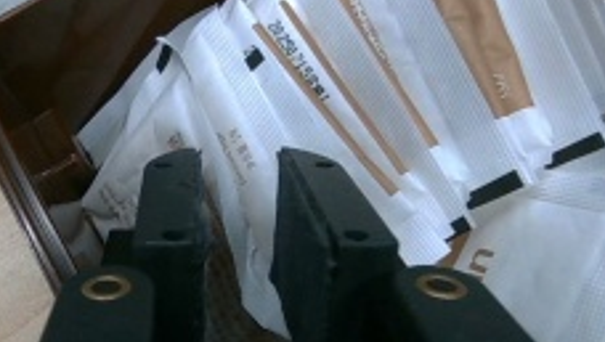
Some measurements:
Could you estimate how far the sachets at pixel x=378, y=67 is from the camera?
11.3 centimeters
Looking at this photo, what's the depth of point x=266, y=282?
9.7 centimeters
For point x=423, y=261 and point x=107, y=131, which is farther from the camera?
Point x=107, y=131
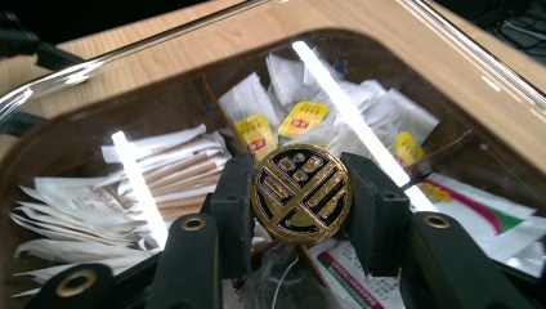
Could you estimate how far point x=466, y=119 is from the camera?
16.8 centimeters
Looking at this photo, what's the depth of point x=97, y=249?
13.3 centimeters
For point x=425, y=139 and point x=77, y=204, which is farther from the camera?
Point x=425, y=139
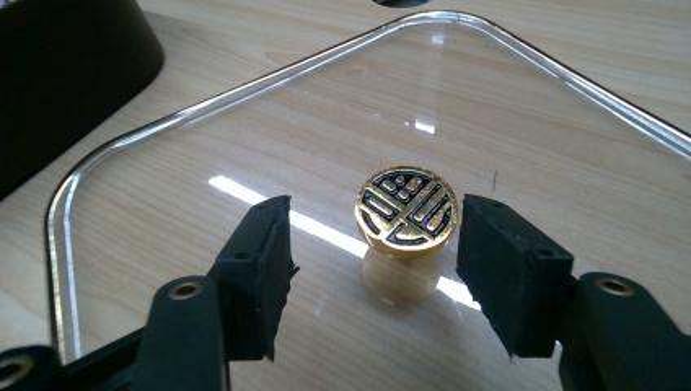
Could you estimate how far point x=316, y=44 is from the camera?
22.1 centimeters
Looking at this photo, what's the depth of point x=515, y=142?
16.2 centimeters
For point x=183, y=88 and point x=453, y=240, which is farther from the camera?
Point x=183, y=88
